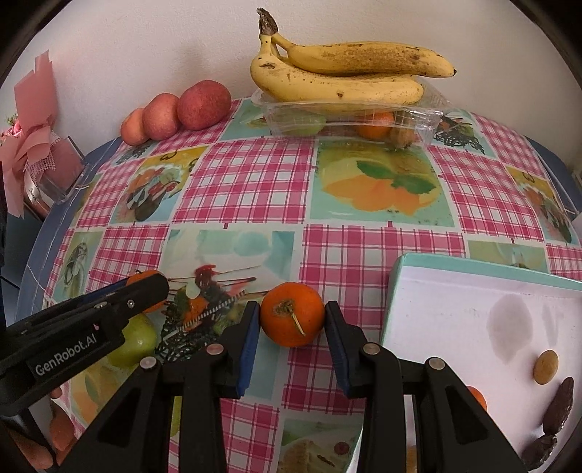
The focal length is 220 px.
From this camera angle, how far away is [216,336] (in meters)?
0.138

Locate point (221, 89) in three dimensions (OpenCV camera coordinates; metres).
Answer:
(-0.094, -0.220, 0.237)

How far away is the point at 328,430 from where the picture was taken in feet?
0.325

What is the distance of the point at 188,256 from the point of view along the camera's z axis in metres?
0.168

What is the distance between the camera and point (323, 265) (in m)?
0.147

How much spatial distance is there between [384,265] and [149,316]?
184mm

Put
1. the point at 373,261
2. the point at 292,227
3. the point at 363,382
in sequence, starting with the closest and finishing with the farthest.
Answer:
the point at 363,382 < the point at 373,261 < the point at 292,227

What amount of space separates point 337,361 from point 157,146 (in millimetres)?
364

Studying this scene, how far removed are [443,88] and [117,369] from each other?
1.734 ft

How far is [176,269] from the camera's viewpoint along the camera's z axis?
6.54 inches

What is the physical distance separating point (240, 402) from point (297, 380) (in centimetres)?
4.0

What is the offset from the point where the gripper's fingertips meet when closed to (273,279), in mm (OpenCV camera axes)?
(-12, -16, 20)

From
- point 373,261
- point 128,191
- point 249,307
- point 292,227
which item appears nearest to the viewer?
point 249,307

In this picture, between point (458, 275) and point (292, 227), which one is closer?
point (458, 275)

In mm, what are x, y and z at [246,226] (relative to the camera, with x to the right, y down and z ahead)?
(-34, -18, 169)

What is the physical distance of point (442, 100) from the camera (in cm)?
13.8

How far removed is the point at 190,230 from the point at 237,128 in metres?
0.159

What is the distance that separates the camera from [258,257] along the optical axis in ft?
0.517

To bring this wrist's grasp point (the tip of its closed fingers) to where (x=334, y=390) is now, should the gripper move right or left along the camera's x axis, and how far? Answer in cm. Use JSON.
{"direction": "right", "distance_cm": 2.5}

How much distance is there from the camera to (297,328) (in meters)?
0.102

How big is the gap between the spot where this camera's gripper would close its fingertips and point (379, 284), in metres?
0.058

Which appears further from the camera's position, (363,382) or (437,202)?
(437,202)

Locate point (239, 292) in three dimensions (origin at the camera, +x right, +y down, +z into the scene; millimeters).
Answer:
(-35, 29, 150)

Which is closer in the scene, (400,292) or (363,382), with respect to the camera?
(363,382)

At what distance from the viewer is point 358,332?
0.295 ft

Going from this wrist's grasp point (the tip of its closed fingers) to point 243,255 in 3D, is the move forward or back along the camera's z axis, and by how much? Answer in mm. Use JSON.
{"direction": "forward", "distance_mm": 31}
